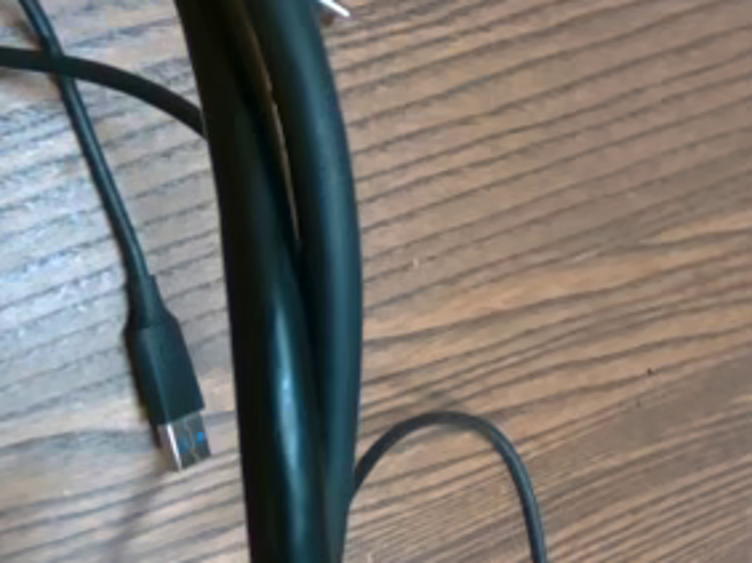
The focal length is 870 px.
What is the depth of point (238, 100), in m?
0.07
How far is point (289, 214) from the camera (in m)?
0.07
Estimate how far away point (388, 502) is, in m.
0.26
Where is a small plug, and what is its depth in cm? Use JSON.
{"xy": [164, 372], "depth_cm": 22.1}
